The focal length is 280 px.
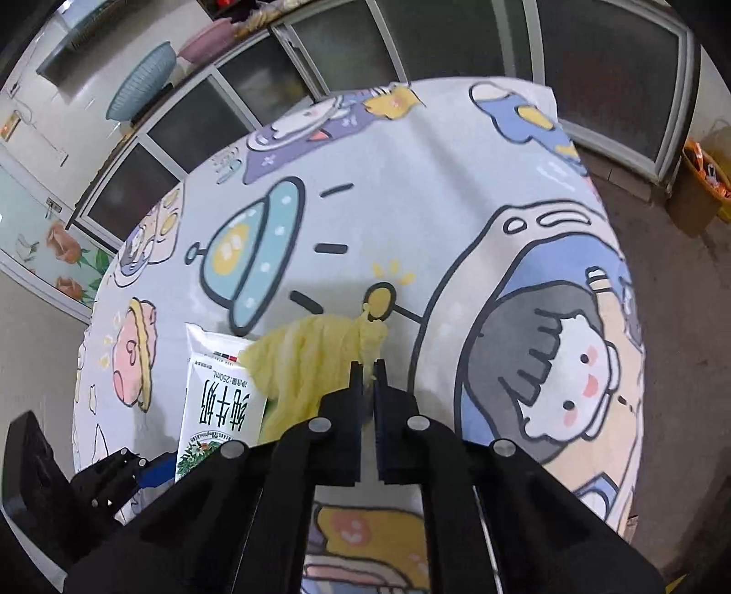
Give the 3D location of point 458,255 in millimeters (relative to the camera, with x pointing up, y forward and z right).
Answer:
(26, 168, 58)

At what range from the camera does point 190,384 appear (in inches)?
6.48

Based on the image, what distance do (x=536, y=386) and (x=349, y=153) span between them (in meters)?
0.252

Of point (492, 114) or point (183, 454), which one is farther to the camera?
point (492, 114)

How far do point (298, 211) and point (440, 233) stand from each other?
13.2 centimetres

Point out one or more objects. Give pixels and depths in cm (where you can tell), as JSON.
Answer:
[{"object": "cloth", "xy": [411, 183], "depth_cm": 20.6}, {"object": "crumpled yellow tissue", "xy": [311, 357], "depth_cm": 14.5}, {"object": "blue basin", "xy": [142, 87]}]

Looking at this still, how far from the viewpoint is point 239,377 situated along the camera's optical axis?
0.557 ft

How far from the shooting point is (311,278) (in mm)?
205

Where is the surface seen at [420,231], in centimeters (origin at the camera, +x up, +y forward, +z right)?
(4.5, 18.6, 3.7)

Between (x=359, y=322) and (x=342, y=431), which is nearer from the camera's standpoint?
(x=342, y=431)

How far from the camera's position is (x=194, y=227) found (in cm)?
31.4

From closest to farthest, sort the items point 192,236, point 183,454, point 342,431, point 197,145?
point 342,431, point 183,454, point 192,236, point 197,145

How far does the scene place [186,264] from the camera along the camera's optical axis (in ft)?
0.931

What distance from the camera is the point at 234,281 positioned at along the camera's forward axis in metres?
0.237

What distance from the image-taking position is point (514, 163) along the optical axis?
0.182 meters

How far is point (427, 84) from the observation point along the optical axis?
26.7 centimetres

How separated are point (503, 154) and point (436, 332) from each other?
0.158m

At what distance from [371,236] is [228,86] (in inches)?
57.96
